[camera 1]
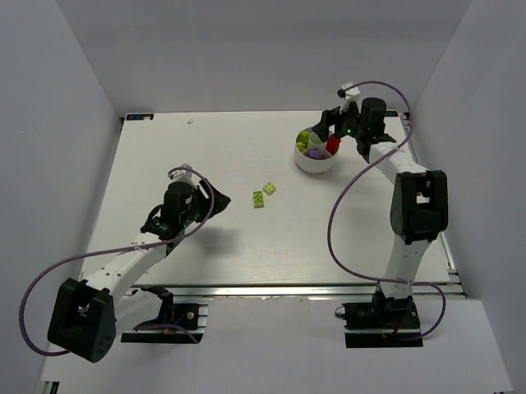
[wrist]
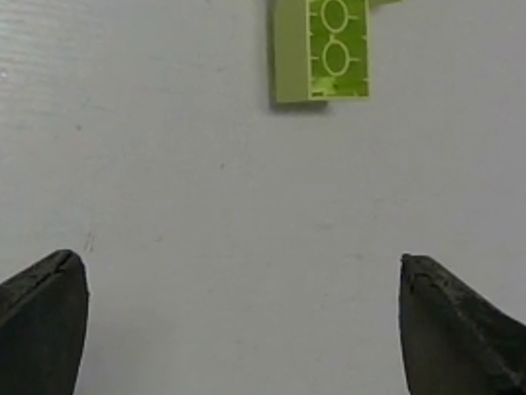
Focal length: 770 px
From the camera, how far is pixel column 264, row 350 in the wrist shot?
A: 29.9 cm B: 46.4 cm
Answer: A: 29.9 cm
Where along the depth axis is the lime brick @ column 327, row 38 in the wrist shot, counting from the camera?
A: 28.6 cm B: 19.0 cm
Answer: A: 28.6 cm
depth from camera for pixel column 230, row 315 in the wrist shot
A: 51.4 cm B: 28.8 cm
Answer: B: 28.8 cm
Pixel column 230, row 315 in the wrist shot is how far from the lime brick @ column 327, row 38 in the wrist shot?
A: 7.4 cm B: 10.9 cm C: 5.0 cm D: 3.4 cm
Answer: B: 10.9 cm
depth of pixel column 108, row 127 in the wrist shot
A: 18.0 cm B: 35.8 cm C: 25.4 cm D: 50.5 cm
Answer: C: 25.4 cm
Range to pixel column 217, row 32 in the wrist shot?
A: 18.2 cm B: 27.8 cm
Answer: B: 27.8 cm
